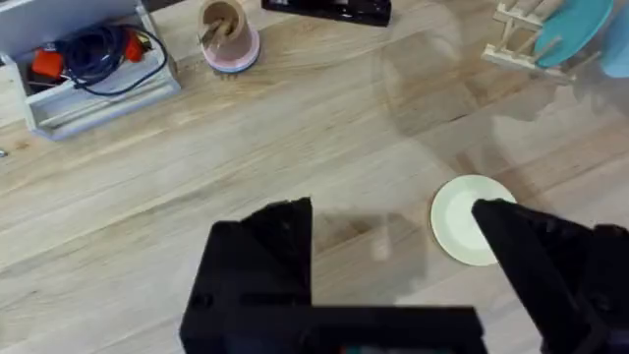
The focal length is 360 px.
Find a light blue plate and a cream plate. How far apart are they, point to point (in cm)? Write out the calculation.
Light blue plate: at (577, 20), depth ≈ 44.9 cm
Cream plate: at (457, 232), depth ≈ 45.5 cm
Gap in the image plane ≈ 30.6 cm
Depth gap = 45.5 - 44.9 = 0.6 cm
Total distance = √(gap in the image plane² + depth gap²) = √(30.6² + 0.6²) = 30.6 cm
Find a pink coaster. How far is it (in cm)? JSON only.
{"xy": [230, 67], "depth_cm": 48.5}
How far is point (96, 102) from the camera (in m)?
0.474
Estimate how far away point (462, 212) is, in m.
0.459
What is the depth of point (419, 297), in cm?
44.3
